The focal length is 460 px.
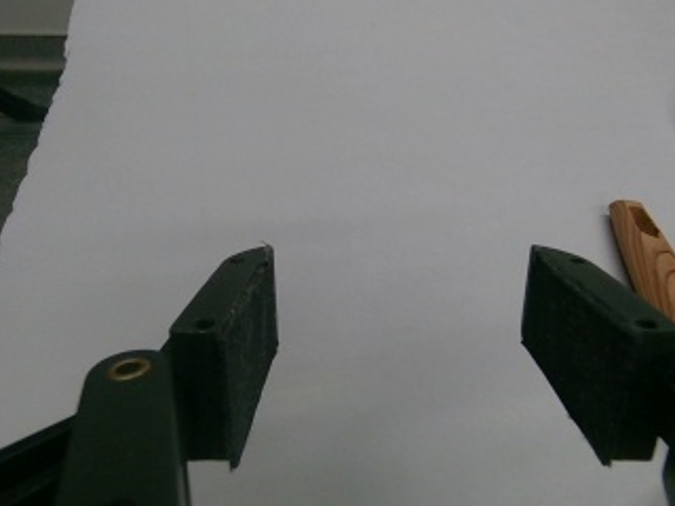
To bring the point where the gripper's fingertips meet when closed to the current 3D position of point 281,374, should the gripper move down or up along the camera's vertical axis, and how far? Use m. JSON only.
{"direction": "down", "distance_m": 0.034}

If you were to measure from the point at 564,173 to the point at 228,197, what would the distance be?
6.96 inches

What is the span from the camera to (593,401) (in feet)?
0.252

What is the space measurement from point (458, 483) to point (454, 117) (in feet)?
0.668

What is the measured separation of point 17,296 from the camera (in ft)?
0.550

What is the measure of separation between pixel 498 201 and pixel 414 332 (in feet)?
0.301

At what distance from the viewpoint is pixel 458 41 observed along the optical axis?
33.8 cm

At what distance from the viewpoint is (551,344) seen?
90mm

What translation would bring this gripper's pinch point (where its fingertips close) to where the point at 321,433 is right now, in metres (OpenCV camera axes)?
(-0.018, 0.050, 0.032)

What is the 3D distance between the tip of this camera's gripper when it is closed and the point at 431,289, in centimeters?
7.7

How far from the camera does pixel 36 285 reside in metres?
0.171

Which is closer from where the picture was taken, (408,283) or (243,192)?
(408,283)

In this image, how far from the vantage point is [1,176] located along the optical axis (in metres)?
1.152

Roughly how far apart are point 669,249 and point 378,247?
0.124 metres

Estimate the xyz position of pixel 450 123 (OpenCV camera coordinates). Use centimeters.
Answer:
(6.6, -7.6, 26.5)

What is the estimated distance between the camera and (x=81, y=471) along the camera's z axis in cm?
5.0

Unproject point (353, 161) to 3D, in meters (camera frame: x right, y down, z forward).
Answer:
(0.008, -0.047, 0.234)

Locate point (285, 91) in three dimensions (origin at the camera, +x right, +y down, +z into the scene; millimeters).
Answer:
(-30, -95, 271)

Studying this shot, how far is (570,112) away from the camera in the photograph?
0.942ft

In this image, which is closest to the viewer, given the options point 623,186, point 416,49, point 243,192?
point 243,192

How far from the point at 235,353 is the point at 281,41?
0.935 feet

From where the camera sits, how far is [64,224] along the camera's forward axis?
19.1cm

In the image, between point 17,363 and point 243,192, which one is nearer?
point 17,363

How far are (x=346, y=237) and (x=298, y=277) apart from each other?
0.030 m

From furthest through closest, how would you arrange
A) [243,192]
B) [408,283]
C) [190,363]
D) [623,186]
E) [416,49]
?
[416,49], [623,186], [243,192], [408,283], [190,363]

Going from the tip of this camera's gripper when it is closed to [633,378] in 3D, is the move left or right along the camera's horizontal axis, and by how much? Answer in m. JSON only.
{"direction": "right", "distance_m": 0.032}

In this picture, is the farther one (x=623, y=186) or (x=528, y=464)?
(x=623, y=186)
